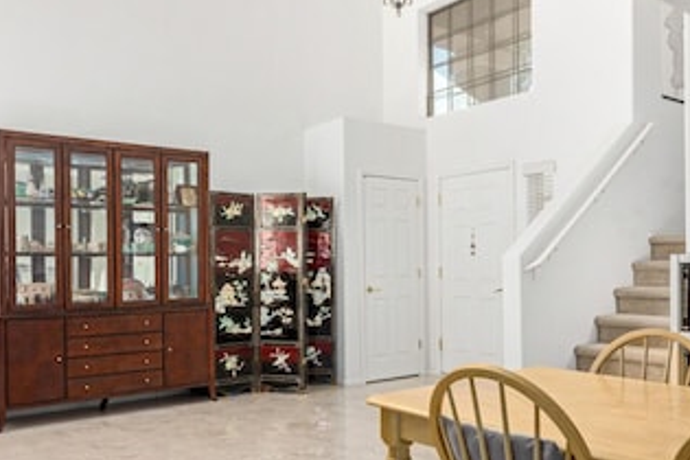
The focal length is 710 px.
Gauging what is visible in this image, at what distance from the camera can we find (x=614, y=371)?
456 centimetres

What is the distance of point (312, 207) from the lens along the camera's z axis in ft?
21.1

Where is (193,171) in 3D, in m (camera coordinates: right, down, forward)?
(-1.21, -0.46, 5.84)

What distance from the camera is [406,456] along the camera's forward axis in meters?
2.05

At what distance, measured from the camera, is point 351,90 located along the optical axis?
7.41 m

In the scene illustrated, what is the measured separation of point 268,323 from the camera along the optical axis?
6.26 meters

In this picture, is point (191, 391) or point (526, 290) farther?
point (191, 391)

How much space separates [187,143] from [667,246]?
13.1ft

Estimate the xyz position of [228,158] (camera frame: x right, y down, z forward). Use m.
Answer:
(-1.04, -0.63, 6.53)

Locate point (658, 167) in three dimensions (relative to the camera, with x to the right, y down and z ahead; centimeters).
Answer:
(242, -47, 546)

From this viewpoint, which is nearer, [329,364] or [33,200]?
[33,200]

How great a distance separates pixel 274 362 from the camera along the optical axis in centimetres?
622

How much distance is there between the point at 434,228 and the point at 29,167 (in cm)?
368

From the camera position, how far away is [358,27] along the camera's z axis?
7.52 metres

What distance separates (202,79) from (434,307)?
304cm

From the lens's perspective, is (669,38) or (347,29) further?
(347,29)

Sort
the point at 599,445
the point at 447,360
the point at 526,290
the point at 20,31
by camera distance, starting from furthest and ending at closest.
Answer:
the point at 447,360 → the point at 20,31 → the point at 526,290 → the point at 599,445

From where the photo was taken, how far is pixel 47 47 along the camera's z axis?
18.4 ft

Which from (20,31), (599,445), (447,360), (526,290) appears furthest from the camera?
(447,360)

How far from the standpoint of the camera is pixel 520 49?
6554 millimetres

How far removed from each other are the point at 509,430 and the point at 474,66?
18.9 ft

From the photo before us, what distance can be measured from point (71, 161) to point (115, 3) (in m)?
1.52

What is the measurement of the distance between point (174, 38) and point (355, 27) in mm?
2044
